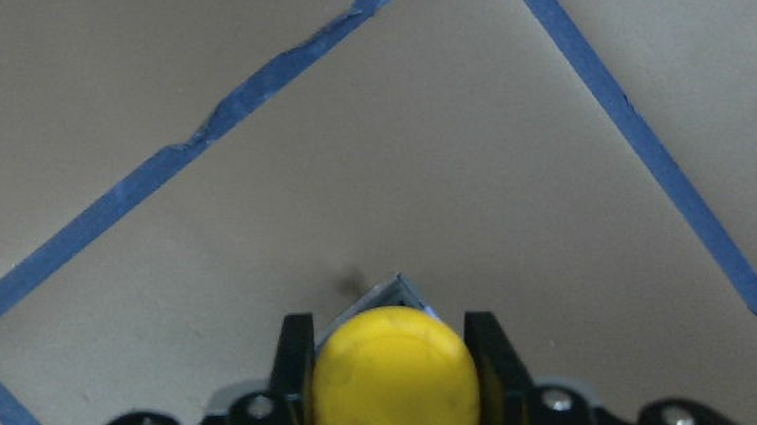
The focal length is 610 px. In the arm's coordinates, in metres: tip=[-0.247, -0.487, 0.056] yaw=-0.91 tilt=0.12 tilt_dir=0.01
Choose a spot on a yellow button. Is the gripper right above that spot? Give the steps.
Yellow button: pixel (393, 392)
Spot straight below the gripper: (388, 349)
Error right in the picture ≈ -0.003 m
Error up in the picture ≈ 0.001 m
Picture right, in the arm's axes = (cos(yaw), sin(yaw)) = (cos(-0.91), sin(-0.91)) = (0.614, -0.790)
Picture up, in the arm's axes = (-sin(yaw), cos(yaw)) = (0.790, 0.614)
Move = error right × picture right + error up × picture up = -0.003 × (0.614, -0.790) + 0.001 × (0.790, 0.614) = (-0.001, 0.003) m
Target = tip + move = (-0.247, -0.487) + (-0.001, 0.003) = (-0.248, -0.484) m
Distance to move = √((-0.001)² + 0.003²) = 0.003 m
Lined up (within 0.02 m)? 0.003 < 0.02, so yes
